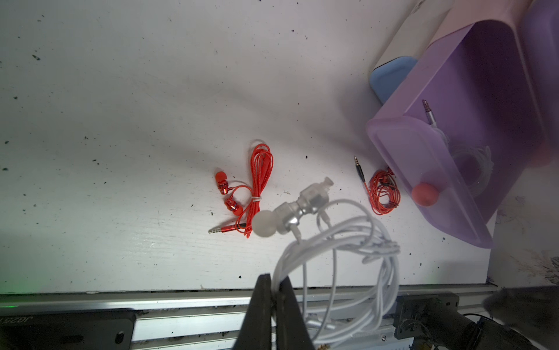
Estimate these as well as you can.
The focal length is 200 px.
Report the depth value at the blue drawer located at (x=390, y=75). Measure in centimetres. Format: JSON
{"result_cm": 26.6}
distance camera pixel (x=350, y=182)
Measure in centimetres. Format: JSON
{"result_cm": 29.9}
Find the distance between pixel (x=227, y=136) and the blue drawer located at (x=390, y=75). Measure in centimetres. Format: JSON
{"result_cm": 23.1}
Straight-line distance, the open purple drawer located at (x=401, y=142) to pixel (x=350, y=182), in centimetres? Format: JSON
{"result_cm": 11.6}
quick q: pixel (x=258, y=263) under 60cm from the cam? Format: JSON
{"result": true}
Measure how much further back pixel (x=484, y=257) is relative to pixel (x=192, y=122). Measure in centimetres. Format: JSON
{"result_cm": 29.1}
